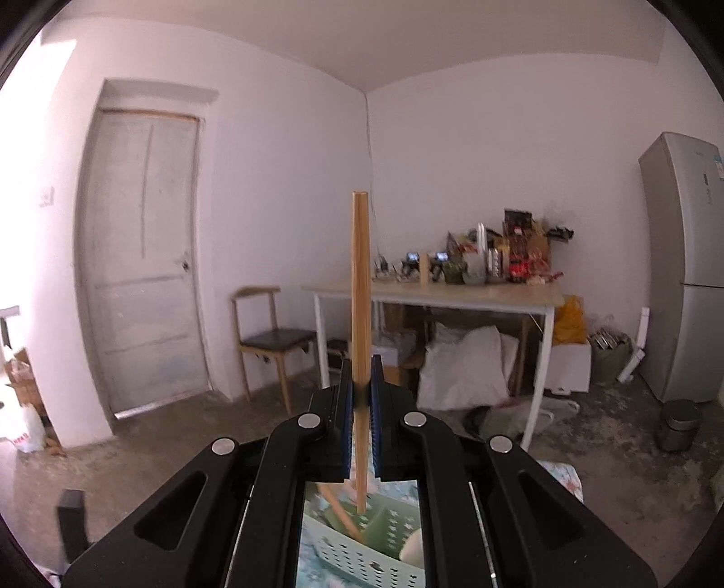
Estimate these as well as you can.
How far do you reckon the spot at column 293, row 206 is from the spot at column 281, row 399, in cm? 135 centimetres
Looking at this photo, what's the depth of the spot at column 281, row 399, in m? 1.63 metres
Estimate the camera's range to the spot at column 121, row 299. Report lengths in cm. 122 centimetres
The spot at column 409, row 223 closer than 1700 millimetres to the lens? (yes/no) no
